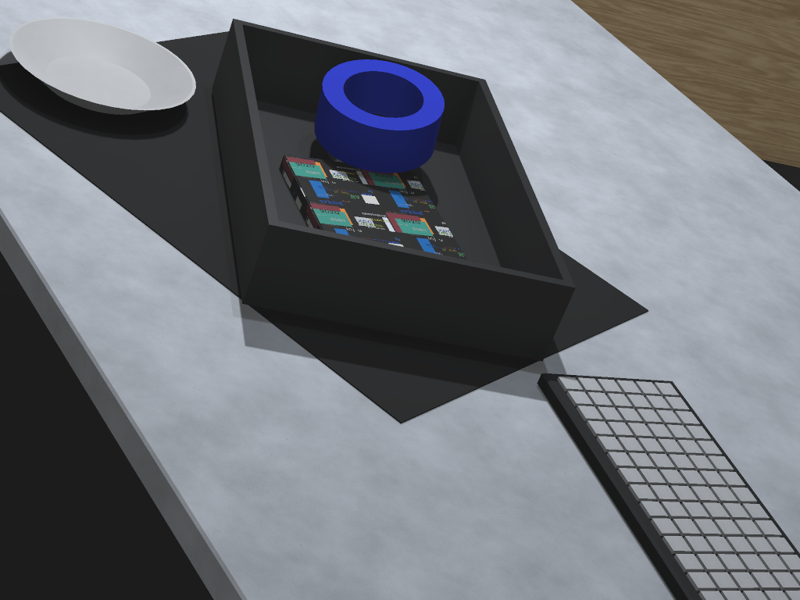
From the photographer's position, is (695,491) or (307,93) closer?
(695,491)

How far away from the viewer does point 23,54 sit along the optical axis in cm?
156.2

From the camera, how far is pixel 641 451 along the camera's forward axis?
4.396ft

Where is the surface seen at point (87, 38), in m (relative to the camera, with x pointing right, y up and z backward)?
(-0.298, 0.249, -1.639)

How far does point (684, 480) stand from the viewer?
1328 millimetres

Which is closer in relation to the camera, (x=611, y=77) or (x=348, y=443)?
(x=348, y=443)

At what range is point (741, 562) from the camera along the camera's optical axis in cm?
125.5

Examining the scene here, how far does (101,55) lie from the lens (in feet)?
5.372

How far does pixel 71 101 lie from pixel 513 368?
1.543 feet

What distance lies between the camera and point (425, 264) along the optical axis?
136.6 cm

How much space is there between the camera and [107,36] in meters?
1.648

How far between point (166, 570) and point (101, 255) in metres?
1.202

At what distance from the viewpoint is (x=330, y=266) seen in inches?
53.28

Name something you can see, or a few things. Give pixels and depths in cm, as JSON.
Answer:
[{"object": "plate", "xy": [101, 66], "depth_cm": 162.3}]

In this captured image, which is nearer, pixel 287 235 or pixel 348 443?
pixel 348 443

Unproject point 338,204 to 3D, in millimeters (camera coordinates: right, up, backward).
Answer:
(-54, 84, -1513)

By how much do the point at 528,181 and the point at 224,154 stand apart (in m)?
0.274

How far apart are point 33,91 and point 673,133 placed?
76.9 centimetres
